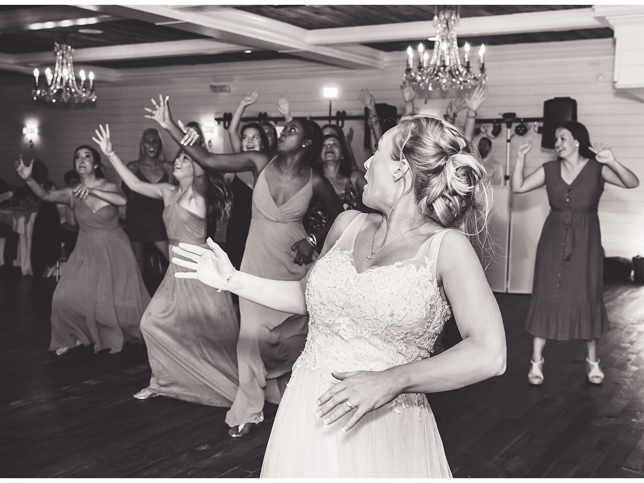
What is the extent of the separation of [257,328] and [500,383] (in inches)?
68.9

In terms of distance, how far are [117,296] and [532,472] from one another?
3.33m

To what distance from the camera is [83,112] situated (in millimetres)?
13653

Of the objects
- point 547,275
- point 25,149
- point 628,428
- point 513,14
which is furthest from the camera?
point 25,149

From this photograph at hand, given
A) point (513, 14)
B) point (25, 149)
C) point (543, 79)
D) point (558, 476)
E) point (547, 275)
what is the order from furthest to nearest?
point (25, 149), point (543, 79), point (513, 14), point (547, 275), point (558, 476)

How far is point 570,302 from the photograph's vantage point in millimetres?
4796

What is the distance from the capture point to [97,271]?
17.9 ft

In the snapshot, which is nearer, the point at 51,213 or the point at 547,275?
the point at 547,275

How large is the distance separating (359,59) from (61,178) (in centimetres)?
668

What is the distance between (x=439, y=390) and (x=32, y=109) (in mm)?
14215

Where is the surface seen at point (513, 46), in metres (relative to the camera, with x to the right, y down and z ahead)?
(2.52, -2.56, 9.78)

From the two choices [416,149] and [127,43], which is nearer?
[416,149]

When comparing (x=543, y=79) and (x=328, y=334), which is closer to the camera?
(x=328, y=334)

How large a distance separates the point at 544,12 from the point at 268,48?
3017 millimetres

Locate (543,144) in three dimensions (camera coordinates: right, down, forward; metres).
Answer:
(2.76, -1.20, 9.28)

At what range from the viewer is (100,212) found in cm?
544

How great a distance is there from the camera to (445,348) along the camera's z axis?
218 inches

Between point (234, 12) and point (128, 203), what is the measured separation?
2.16 m

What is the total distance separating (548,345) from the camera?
19.5 feet

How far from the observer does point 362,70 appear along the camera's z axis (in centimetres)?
1103

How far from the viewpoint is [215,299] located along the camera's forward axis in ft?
14.4

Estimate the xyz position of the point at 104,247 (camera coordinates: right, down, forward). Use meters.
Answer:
(-1.61, 0.04, 5.49)

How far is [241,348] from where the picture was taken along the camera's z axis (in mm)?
3929
